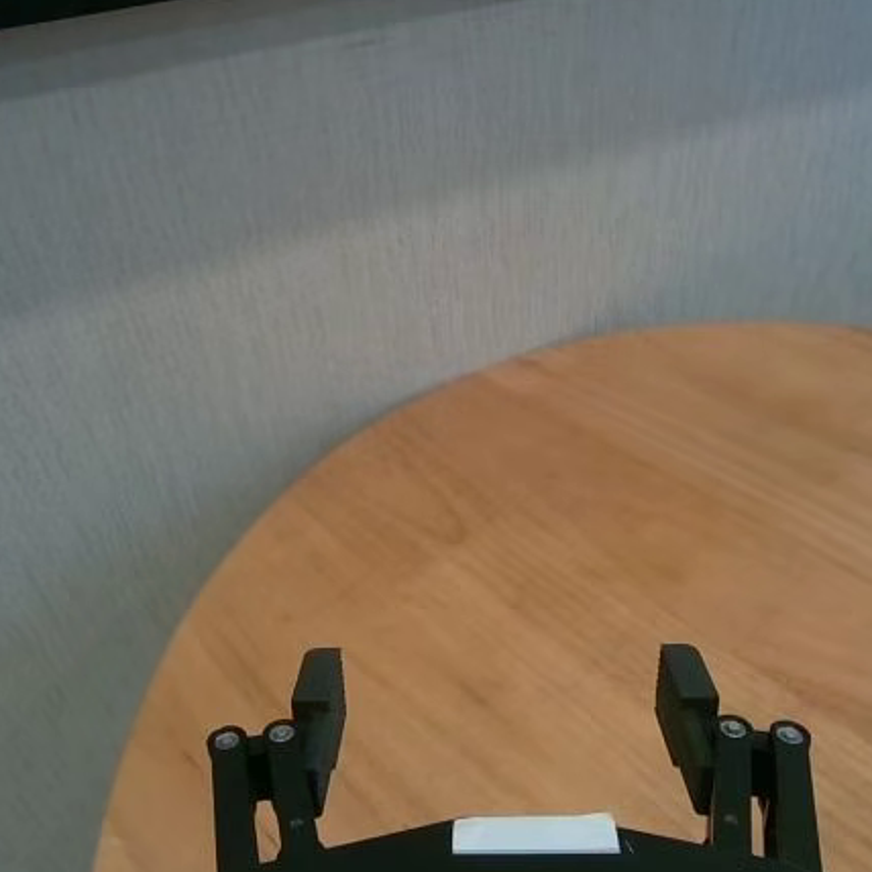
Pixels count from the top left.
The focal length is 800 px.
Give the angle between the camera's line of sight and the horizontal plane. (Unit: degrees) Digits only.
38

